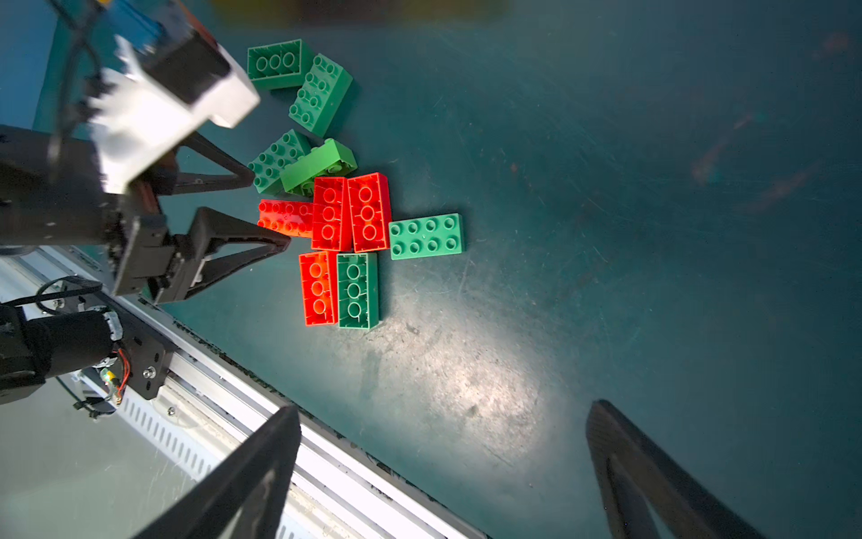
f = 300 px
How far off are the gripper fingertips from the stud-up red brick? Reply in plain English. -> I'd put it at 10.3 inches.
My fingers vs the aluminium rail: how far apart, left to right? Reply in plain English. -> For the aluminium rail: 4.0 inches left.
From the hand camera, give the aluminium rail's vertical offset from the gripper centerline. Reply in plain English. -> A correction of 8.4 inches down.
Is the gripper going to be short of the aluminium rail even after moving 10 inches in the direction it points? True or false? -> False
